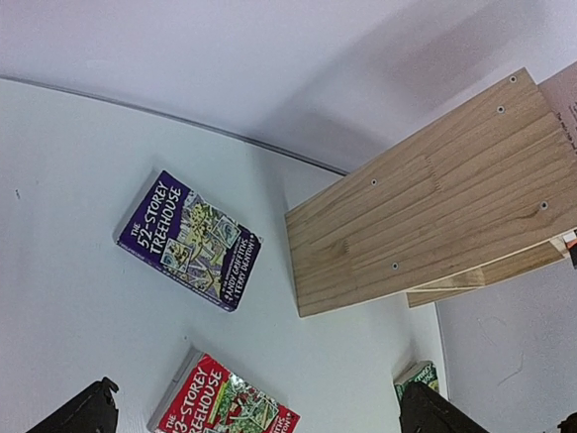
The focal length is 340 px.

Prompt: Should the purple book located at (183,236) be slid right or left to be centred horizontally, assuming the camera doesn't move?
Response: right

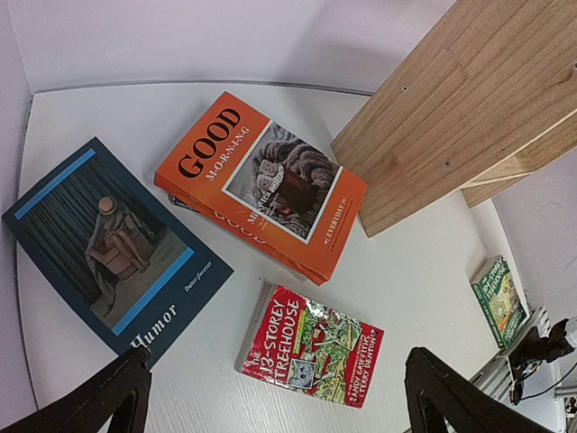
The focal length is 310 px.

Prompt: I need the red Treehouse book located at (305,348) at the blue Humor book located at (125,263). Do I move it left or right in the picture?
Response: left

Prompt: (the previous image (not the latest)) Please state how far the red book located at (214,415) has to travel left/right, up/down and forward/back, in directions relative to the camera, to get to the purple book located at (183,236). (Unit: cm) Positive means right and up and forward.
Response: (-4.8, 23.7, 7.1)

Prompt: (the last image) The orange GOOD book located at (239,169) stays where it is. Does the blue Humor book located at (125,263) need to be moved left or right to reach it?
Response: right

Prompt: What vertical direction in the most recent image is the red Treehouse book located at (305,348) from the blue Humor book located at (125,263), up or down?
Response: down

